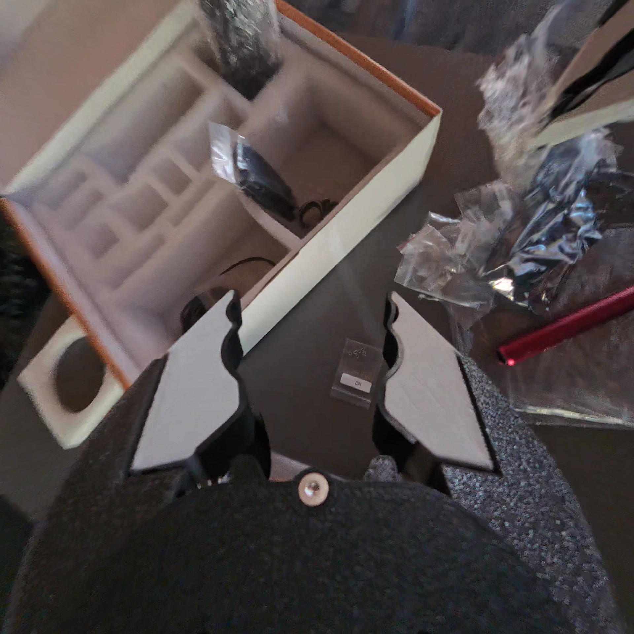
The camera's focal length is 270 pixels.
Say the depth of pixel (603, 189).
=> It's about 24.8 centimetres away.
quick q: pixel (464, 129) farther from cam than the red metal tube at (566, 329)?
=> yes
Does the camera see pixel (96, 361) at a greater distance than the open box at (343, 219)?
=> yes
